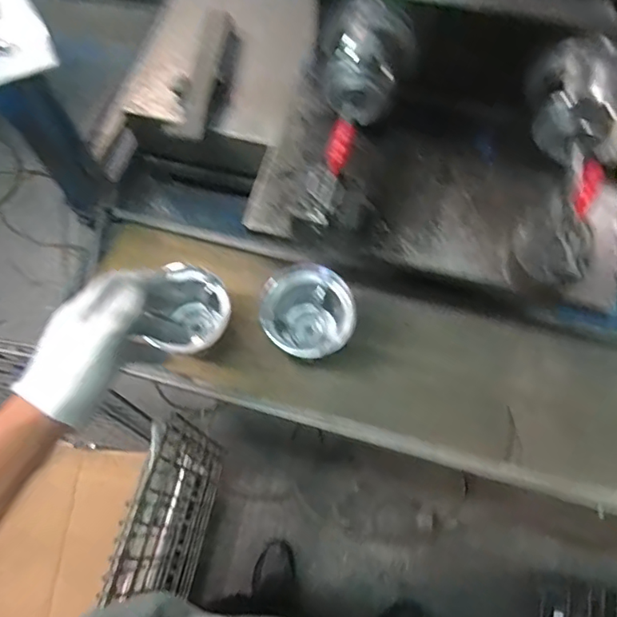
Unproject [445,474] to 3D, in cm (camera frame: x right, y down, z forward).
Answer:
(32.2, 38.9, 125.9)

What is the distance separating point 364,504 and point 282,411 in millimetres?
800

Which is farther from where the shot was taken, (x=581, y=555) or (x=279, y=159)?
(x=581, y=555)

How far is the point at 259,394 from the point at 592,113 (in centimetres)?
42.3

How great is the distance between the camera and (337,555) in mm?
1254

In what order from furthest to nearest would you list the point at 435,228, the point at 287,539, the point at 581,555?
the point at 287,539 > the point at 581,555 > the point at 435,228

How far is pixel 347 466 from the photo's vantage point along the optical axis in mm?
1306

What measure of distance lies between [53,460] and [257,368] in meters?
0.839

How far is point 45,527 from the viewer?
117.8 cm

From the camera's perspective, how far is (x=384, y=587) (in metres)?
1.217

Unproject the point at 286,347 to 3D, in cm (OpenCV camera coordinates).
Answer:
(-2.2, 3.9, 54.0)

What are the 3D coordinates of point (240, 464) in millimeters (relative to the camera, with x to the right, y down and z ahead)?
(-166, 380, 1305)

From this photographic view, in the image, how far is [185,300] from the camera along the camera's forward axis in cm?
61.9

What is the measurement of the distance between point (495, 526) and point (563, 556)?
14.5 centimetres

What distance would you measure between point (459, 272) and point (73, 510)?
106.1 centimetres

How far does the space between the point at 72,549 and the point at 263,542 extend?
1.361 ft

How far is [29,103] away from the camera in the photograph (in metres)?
0.536

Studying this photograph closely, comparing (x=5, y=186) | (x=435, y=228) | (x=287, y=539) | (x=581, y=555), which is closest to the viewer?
(x=435, y=228)

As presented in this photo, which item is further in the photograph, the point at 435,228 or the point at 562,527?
the point at 562,527

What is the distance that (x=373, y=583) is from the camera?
1223 millimetres

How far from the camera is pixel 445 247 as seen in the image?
514 millimetres

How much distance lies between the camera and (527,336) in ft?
1.936

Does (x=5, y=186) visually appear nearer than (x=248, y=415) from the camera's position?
No
